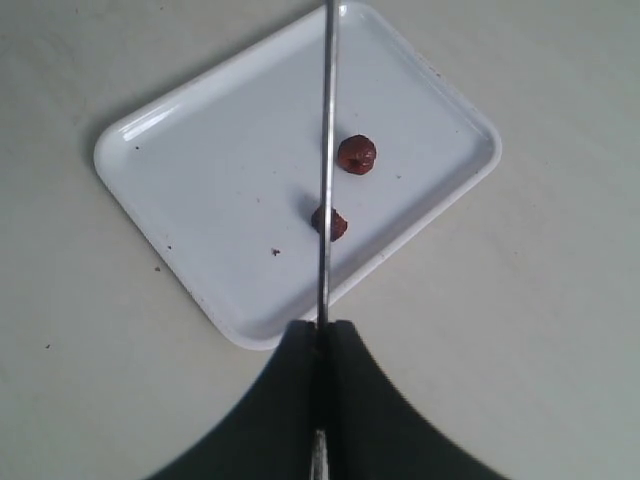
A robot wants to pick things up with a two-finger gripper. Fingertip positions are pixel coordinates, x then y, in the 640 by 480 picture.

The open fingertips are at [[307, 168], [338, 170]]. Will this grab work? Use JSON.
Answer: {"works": true}

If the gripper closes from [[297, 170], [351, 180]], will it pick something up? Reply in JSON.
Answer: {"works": true}

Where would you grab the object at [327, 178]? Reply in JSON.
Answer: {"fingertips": [[303, 180], [345, 185]]}

